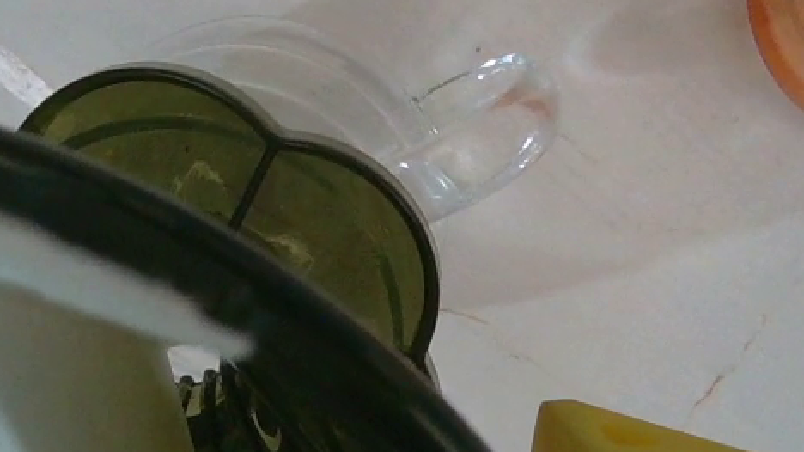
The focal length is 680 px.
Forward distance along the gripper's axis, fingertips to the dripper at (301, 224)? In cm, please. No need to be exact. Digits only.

3

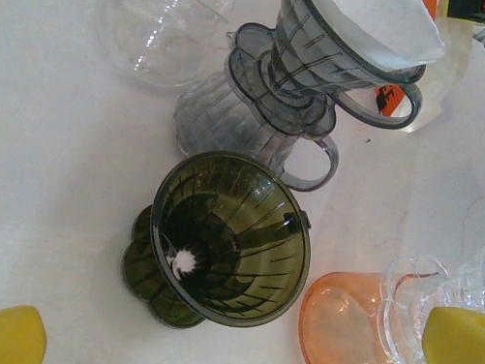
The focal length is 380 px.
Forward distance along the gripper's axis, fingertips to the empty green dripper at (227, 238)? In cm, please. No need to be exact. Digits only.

17

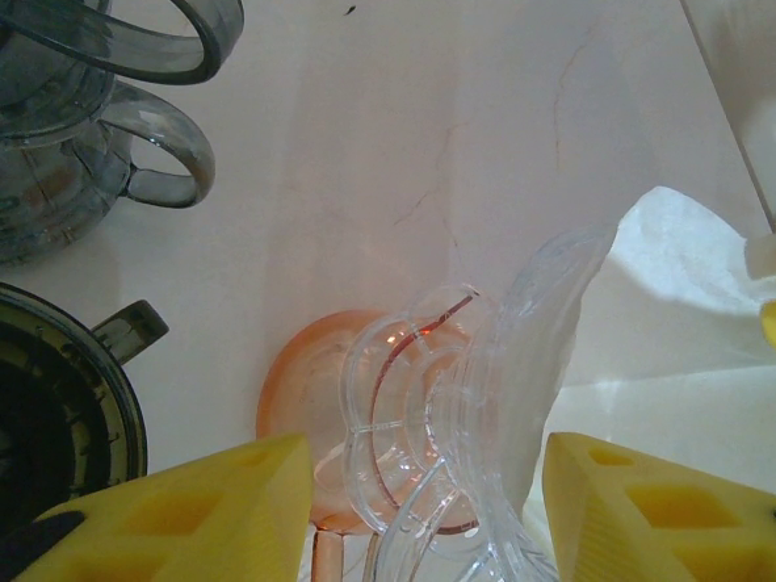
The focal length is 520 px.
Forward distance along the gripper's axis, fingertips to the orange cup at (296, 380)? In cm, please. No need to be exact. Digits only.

13

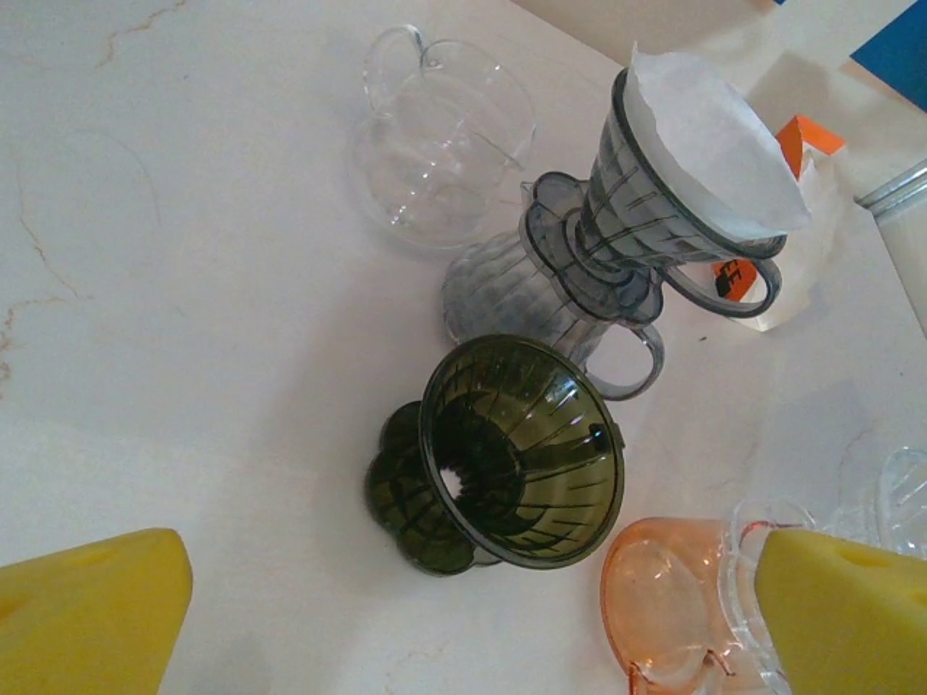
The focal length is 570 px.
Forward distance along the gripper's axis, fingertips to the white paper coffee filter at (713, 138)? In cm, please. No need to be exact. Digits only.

18

